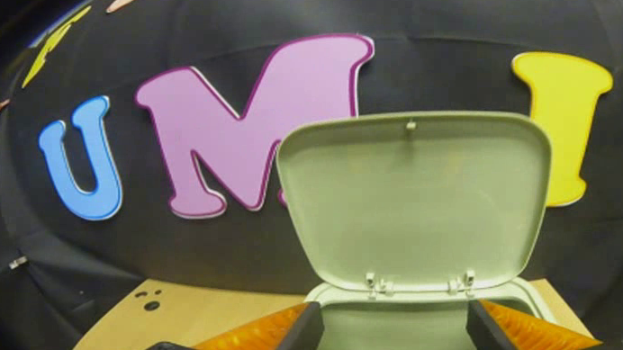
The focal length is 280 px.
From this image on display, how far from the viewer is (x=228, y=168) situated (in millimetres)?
394

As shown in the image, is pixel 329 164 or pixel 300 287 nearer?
pixel 329 164

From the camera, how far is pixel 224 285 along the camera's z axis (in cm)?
58.2

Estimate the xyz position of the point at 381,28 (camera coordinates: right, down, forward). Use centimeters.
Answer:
(6.1, -19.8, 26.2)

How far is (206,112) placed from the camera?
1.167ft

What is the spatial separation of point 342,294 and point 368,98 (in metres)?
0.244

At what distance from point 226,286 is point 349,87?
1.824ft

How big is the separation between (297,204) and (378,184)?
6.8 centimetres

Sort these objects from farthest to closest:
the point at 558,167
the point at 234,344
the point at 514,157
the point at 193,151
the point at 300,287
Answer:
the point at 300,287
the point at 193,151
the point at 558,167
the point at 514,157
the point at 234,344

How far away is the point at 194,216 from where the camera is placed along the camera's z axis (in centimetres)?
46.4

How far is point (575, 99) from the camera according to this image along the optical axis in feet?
0.710

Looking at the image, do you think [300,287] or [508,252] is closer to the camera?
[508,252]

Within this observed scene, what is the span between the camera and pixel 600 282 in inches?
11.68

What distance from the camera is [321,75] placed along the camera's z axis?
30.4 cm

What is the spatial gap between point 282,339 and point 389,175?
5.51 inches

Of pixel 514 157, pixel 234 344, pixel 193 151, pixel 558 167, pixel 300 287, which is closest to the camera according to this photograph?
pixel 234 344

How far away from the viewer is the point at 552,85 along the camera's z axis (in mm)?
224

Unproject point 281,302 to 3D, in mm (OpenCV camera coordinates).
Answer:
(-89, 329, 575)

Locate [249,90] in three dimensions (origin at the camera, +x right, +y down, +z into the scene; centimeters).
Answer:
(-8.8, -12.6, 33.0)

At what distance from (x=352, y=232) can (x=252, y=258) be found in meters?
0.341

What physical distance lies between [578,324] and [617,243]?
22.1 centimetres

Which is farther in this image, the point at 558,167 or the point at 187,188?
the point at 187,188

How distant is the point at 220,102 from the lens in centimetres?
34.4
